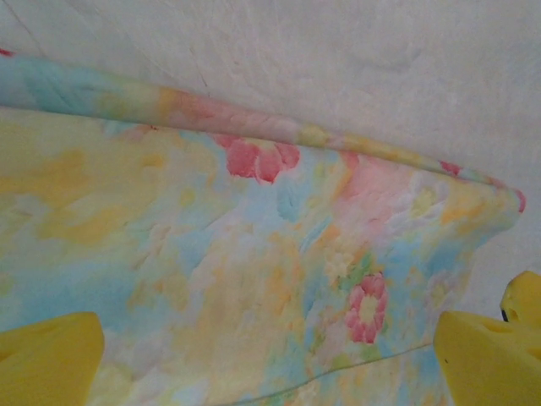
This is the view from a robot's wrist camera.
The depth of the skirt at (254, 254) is 15.8cm.
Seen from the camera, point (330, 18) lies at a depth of 16.9cm.
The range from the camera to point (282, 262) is 17.2cm.
